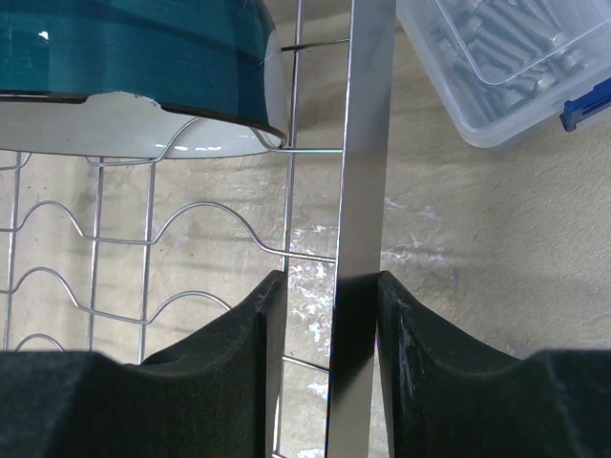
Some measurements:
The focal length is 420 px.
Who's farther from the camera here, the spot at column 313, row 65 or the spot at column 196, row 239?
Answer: the spot at column 196, row 239
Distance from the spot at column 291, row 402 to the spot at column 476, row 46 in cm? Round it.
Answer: 18 cm
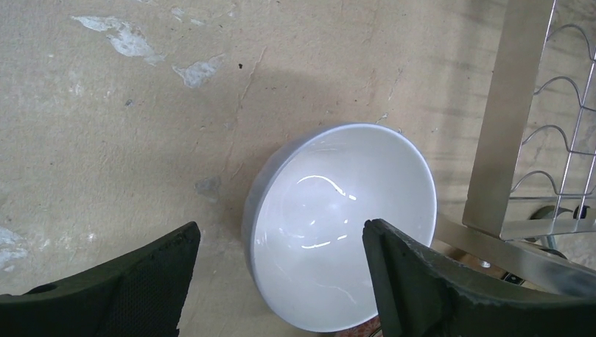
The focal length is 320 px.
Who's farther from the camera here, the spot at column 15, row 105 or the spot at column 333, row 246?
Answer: the spot at column 333, row 246
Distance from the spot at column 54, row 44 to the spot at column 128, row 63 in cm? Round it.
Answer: 3 cm
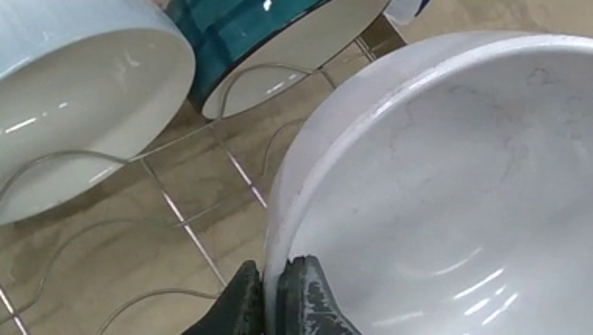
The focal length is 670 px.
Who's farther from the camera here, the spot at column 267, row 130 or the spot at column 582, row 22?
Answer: the spot at column 582, row 22
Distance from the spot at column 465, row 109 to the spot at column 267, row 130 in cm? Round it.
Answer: 25 cm
